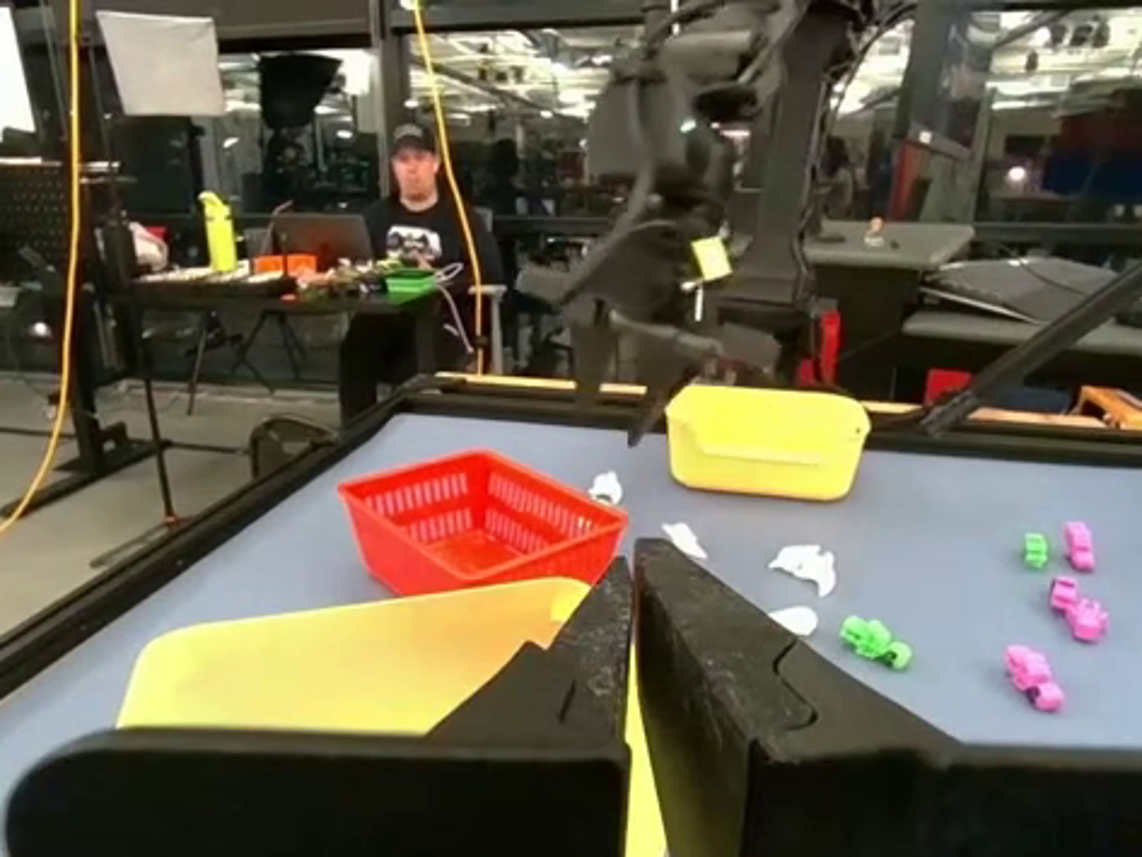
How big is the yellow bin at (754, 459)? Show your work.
Actual size ≈ 14.2 cm
Edge pixels: (670, 436), (860, 449)
Size in pixels = √((860 − 670)² + (449 − 436)²) = 190 px
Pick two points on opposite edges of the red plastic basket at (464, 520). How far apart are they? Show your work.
Actual size ≈ 15.4 cm
Edge pixels: (356, 529), (616, 510)
Size in pixels = √((616 − 356)² + (529 − 510)²) = 261 px
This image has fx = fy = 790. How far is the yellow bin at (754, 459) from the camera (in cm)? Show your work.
Depth = focal length × actual size ÷ size in pixels = 790 × 14.2 ÷ 190 = 59.0 cm
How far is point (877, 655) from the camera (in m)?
0.406
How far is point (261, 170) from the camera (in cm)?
360.7
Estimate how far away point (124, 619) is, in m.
0.441
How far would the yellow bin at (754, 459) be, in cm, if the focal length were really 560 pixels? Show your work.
Depth = focal length × actual size ÷ size in pixels = 560 × 14.2 ÷ 190 = 41.9 cm
